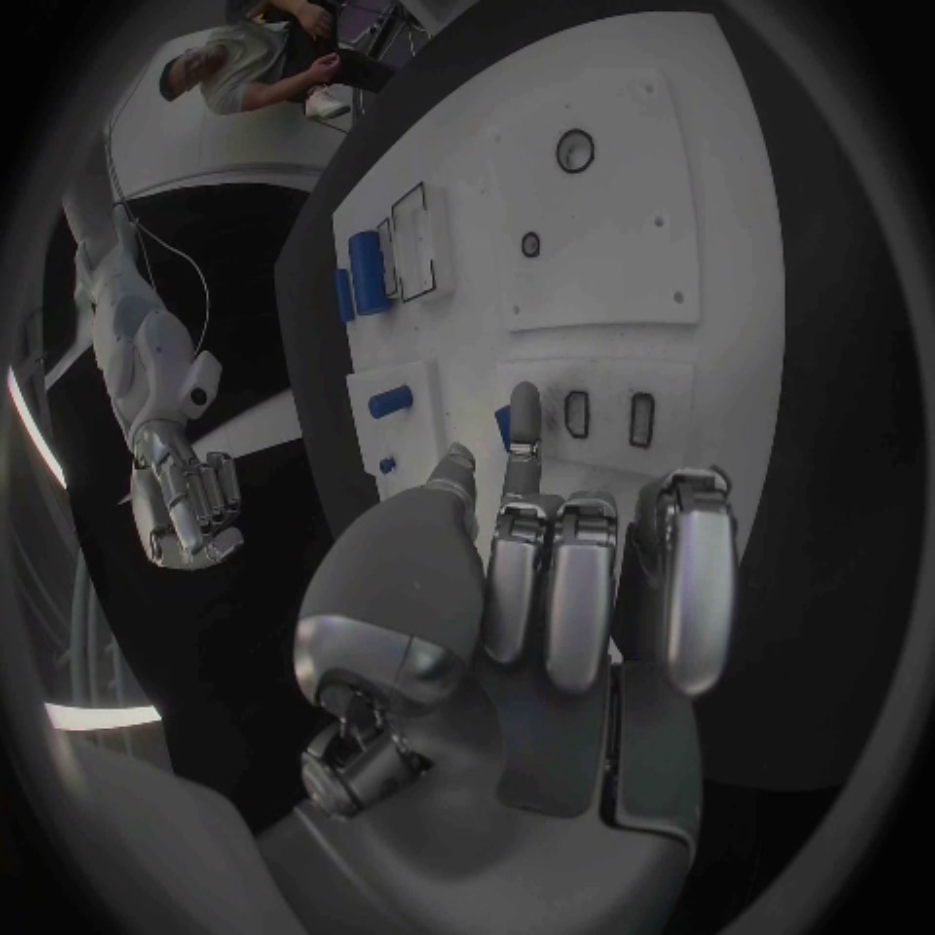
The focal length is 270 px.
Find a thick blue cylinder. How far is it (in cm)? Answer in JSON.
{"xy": [365, 248], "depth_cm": 19.1}
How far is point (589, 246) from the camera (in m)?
0.11
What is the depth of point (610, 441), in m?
0.14
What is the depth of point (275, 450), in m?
1.38
